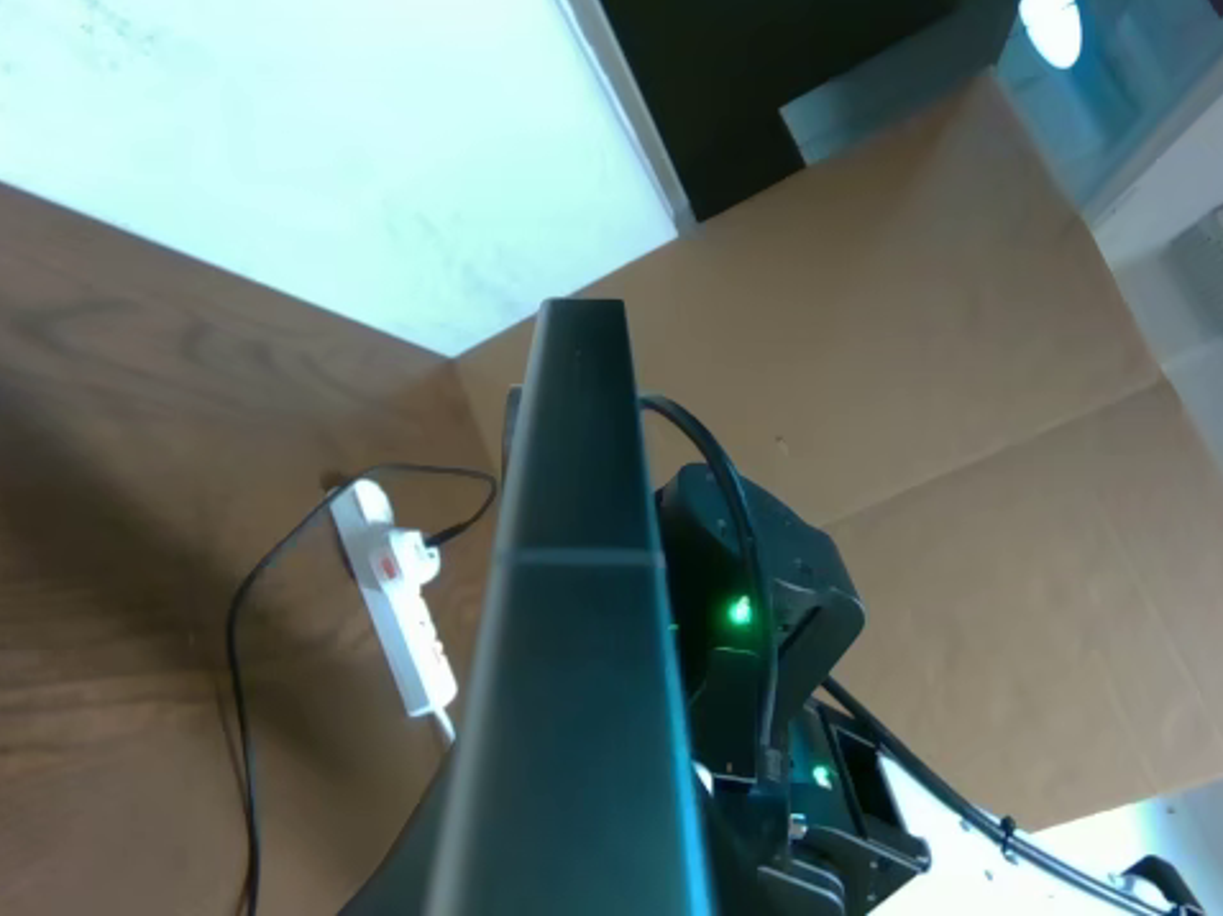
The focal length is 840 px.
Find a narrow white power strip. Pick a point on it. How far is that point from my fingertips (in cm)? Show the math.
Where the fingertips would meet: pixel (581, 752), depth ~ 9.5 cm
Narrow white power strip: pixel (392, 559), depth ~ 68.5 cm
Forward = object depth - fingertip depth = 68.5 - 9.5 = 59.0 cm
Right of the fingertips ~ -16.2 cm
Down from the fingertips ~ 5.0 cm
Total distance = sqrt(forward**2 + right**2 + down**2) = sqrt(59.0**2 + (-16.2)**2 + 5.0**2) = 61.4 cm
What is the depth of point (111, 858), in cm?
39.6
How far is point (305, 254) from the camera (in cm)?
75.7
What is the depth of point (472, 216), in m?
0.823
